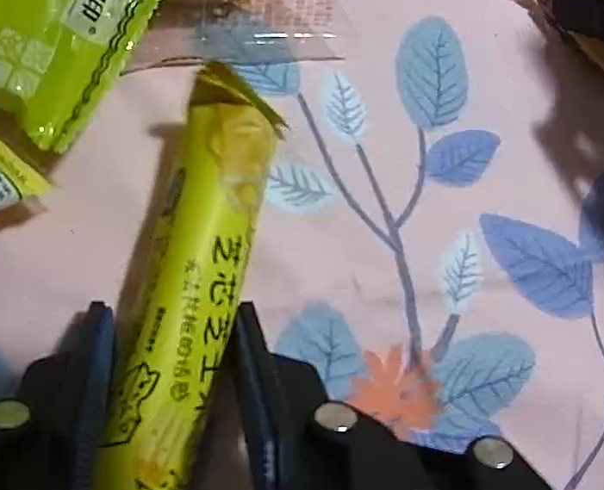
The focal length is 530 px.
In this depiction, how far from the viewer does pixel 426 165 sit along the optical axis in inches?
6.20

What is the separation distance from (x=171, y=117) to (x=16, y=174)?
0.048 meters

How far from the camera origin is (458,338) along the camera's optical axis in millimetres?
145

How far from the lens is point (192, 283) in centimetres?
10.7

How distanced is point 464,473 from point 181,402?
0.056 metres

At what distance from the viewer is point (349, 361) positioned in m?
0.136

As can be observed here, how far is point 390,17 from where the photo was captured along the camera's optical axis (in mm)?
170

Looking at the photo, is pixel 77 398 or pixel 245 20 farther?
pixel 245 20

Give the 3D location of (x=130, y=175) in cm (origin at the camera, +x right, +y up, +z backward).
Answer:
(-4.5, 1.8, -13.4)

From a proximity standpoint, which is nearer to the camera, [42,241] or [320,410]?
[320,410]

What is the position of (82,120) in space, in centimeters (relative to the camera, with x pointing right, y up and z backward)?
(-4.9, 2.8, -10.9)

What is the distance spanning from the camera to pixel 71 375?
87 mm

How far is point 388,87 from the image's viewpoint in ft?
0.530

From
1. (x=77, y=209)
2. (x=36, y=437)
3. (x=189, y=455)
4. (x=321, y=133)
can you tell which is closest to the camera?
(x=36, y=437)

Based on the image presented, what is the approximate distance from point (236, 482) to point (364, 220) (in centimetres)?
7.7

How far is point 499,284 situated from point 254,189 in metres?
0.082

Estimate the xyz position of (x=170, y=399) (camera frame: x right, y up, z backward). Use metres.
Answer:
(-0.025, -0.031, -0.100)

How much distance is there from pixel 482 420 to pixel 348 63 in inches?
4.52

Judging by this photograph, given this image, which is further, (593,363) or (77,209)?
(593,363)

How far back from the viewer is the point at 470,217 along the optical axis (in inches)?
6.17

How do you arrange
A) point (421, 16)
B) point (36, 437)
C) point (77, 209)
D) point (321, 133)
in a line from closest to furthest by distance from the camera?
point (36, 437) → point (77, 209) → point (321, 133) → point (421, 16)

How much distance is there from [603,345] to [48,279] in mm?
175

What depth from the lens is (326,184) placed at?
147mm
